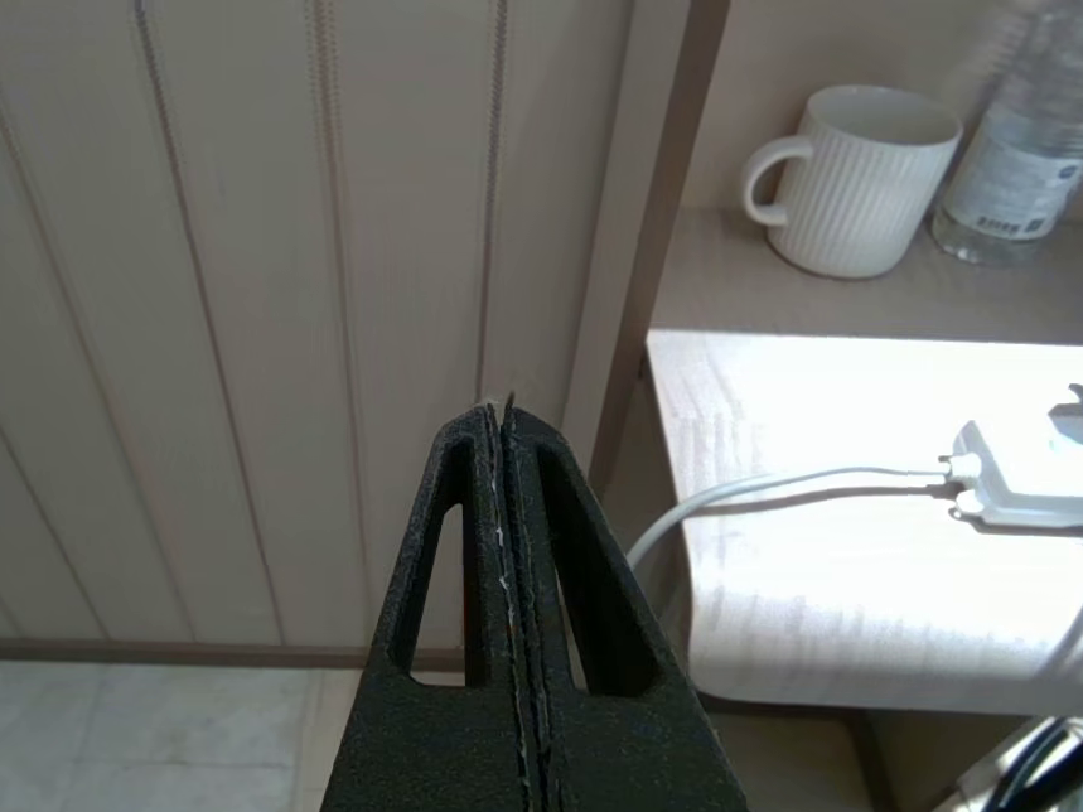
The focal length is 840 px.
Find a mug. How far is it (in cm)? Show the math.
Position in the image: (869, 153)
Endpoints: (797, 265), (886, 87)
Span in the image = sqrt((886 - 797)^2 + (265 - 87)^2) = 199 px
True span: about 13.3 cm
Distance = focal length * true span / span in the image = 840 * 13.3 / 199 = 56.1 cm
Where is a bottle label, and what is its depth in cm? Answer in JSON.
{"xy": [1009, 193], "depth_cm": 57.4}
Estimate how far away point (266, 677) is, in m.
1.267
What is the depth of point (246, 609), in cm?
118.9
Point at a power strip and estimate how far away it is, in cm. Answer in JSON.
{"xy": [1054, 470], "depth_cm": 42.8}
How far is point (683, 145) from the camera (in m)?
0.445
